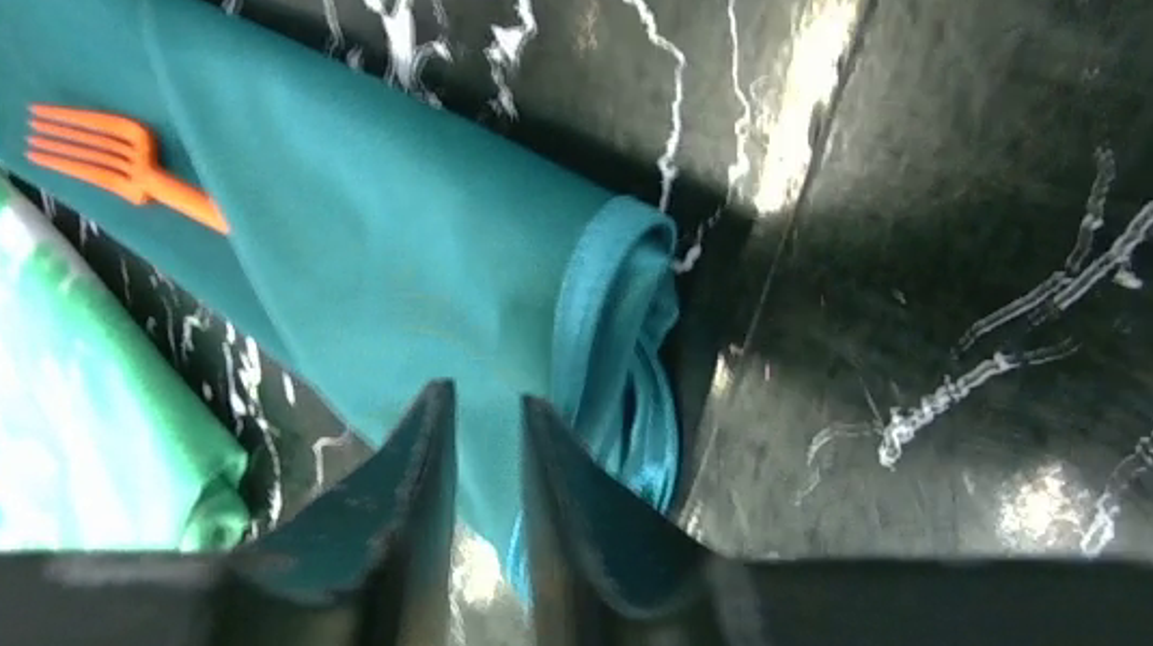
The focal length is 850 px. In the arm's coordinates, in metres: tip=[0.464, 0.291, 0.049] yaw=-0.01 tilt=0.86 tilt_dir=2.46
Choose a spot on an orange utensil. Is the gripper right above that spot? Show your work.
Orange utensil: at (100, 149)
Going straight down, the gripper lands at: (525, 386)
Gap right in the image ≈ -0.160 m
Gap up in the image ≈ 0.023 m
Image right, in the arm's axes = (cos(yaw), sin(yaw)) = (cos(-0.01), sin(-0.01)) = (1.000, -0.010)
Image up, in the arm's axes = (-sin(yaw), cos(yaw)) = (0.010, 1.000)
Move = gap right × image right + gap up × image up = -0.160 × (1.000, -0.010) + 0.023 × (0.010, 1.000) = (-0.160, 0.025) m
Goal = tip + move = (0.464, 0.291) + (-0.160, 0.025) = (0.304, 0.316) m
Distance to move = √((-0.160)² + 0.025²) = 0.162 m
Lined up (within 0.02 m)? 0.162 ≥ 0.02, so no
